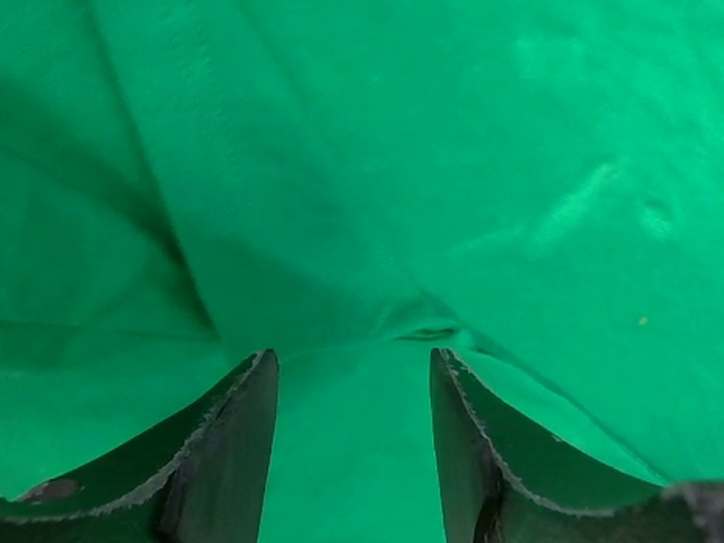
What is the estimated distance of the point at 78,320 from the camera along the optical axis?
6.00 inches

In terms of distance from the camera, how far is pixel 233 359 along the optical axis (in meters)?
0.19

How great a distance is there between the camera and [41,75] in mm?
151

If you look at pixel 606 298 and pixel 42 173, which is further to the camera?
pixel 606 298

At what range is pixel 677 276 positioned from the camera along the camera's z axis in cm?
25.7

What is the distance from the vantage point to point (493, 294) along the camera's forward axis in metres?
0.22

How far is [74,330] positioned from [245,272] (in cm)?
5.1

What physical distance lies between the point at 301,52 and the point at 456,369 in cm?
10.2

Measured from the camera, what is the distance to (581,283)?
238 mm

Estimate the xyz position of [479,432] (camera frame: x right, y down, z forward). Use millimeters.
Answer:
(18, 25, 92)

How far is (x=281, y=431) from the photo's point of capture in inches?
8.18

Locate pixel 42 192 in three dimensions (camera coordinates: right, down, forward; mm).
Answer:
(-74, -18, 143)

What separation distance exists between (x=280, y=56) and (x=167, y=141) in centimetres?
3.9

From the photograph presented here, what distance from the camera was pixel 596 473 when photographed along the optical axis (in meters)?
0.07

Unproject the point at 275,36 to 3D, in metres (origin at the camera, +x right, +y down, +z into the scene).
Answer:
(-0.024, -0.065, 0.169)

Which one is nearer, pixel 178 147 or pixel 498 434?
pixel 498 434

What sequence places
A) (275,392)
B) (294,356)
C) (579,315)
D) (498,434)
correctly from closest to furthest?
(498,434) < (275,392) < (294,356) < (579,315)

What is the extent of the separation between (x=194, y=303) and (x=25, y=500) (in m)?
0.10

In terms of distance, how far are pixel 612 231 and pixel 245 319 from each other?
5.74 inches

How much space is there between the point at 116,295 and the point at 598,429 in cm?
21.1

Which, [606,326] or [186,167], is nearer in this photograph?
[186,167]

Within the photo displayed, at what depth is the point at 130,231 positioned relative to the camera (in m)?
0.16

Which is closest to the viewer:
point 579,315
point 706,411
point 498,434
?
point 498,434
